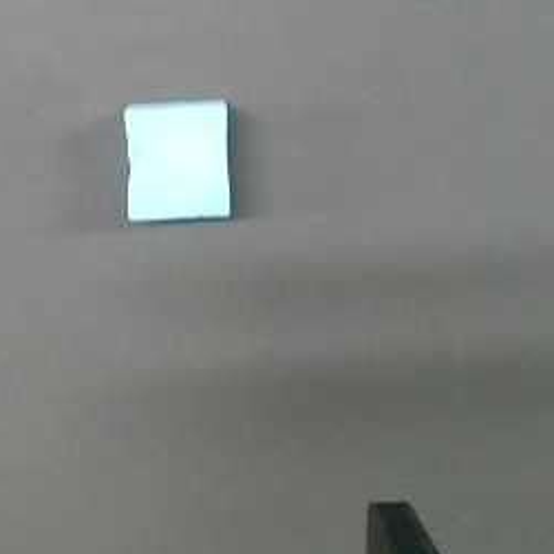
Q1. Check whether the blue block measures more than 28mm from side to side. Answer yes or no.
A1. yes

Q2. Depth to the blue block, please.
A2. approx. 481mm

